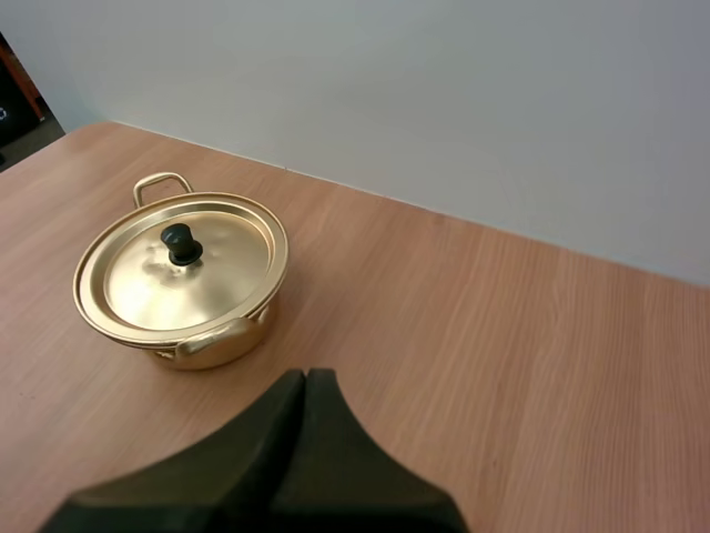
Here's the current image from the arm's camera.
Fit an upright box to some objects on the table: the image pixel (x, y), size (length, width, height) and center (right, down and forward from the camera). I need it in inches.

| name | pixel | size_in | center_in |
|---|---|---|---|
| gold pot with lid | [193, 280] | [6.6, 6.3, 4.0] | [-5.4, 0.4, 14.5] |

